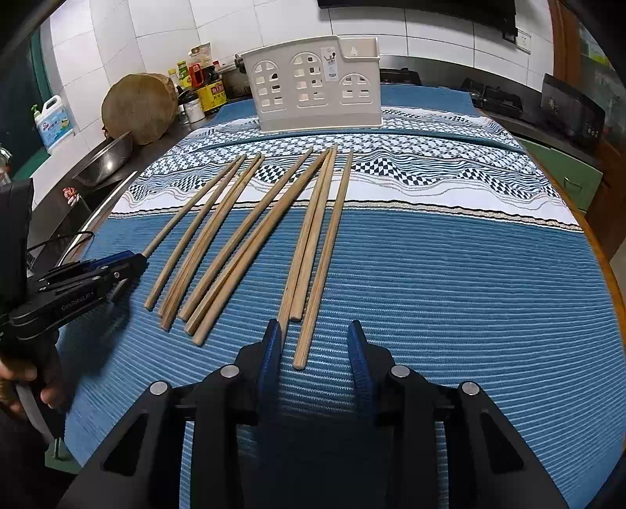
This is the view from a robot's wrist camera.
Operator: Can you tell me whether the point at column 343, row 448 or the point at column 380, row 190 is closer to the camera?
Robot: the point at column 343, row 448
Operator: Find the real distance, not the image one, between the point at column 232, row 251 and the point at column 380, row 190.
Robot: 0.140 metres
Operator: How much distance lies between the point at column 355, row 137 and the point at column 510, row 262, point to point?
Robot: 0.244 metres
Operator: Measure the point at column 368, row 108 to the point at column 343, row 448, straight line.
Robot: 0.364 metres
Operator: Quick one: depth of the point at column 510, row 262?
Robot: 0.138 metres
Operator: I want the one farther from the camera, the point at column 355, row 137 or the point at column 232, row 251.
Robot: the point at column 355, row 137
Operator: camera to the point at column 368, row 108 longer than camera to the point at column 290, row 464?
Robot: yes
